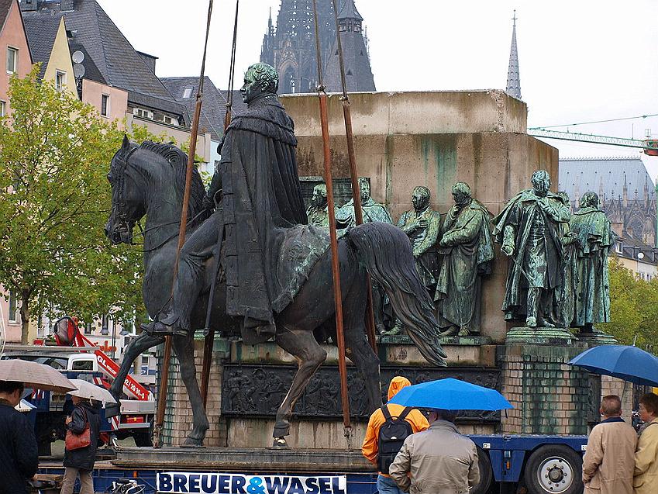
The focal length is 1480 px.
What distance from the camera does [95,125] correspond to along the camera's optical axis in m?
49.5

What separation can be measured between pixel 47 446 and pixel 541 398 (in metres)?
10.1

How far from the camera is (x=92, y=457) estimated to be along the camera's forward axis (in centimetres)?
1513

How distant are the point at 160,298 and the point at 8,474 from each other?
6.01 meters

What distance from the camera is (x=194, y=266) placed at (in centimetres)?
1519

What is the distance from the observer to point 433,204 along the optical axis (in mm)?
20937

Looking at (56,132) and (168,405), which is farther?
(56,132)

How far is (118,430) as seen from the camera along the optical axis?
2811cm

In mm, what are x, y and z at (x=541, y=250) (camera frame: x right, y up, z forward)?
(2882, -53, 20046)

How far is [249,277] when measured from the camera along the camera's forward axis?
49.0ft

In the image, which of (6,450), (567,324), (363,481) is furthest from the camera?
(567,324)

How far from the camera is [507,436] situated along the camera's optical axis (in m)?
18.8

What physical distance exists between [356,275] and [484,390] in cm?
405

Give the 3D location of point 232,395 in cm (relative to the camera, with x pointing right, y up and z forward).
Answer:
(-134, -206, 2042)

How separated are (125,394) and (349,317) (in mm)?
16339

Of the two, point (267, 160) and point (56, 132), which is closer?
point (267, 160)

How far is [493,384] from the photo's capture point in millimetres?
19874

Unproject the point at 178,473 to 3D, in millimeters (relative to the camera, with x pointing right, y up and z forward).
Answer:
(-1455, -2190, 14297)

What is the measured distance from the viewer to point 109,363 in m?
33.3

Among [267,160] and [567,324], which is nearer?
[267,160]

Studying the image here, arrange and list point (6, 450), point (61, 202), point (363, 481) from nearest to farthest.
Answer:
point (6, 450), point (363, 481), point (61, 202)

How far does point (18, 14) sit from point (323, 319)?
52.7 m

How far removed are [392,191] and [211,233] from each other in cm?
619
